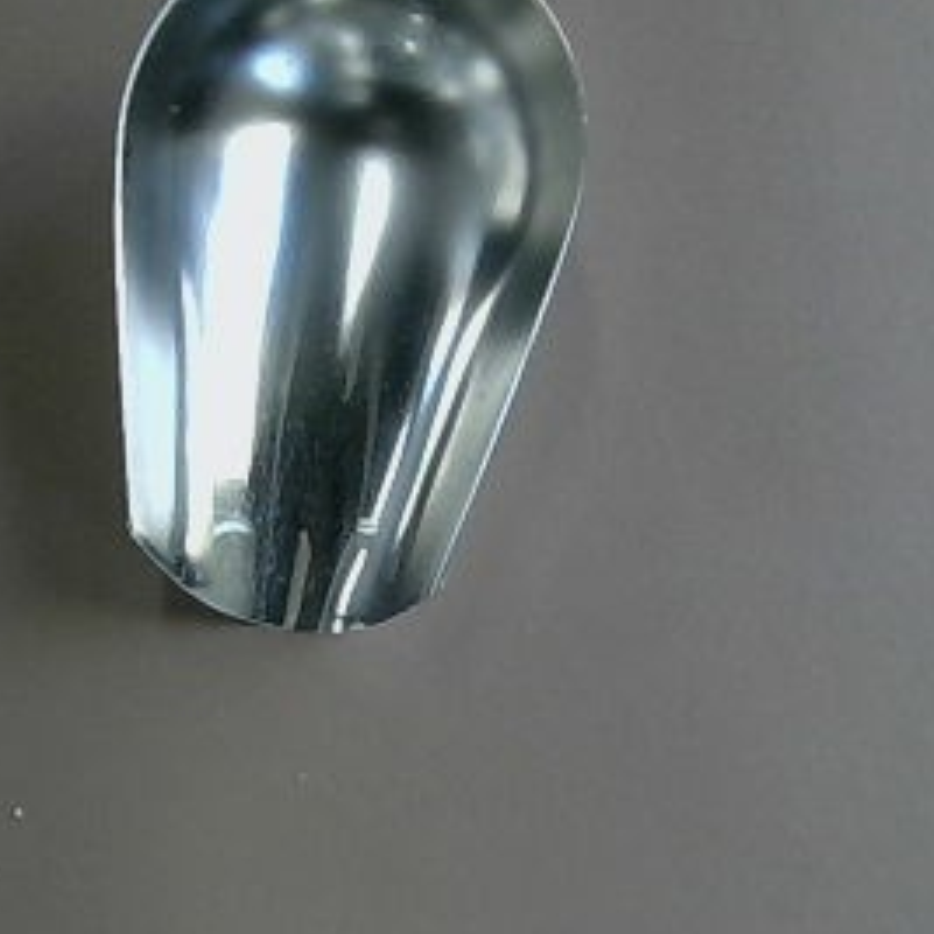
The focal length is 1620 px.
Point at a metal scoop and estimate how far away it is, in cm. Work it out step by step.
Location: (355, 110)
Edges: (116, 215), (567, 235)
Size in pixels = sqrt((567 - 116)**2 + (235 - 215)**2) = 451 px
Physical size ~ 9.4 cm
Distance = focal length * physical size / size in pixels = 1620 * 9.4 / 451 = 33.8 cm
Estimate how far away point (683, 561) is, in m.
0.363
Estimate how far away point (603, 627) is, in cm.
36.3
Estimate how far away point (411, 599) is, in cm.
34.8
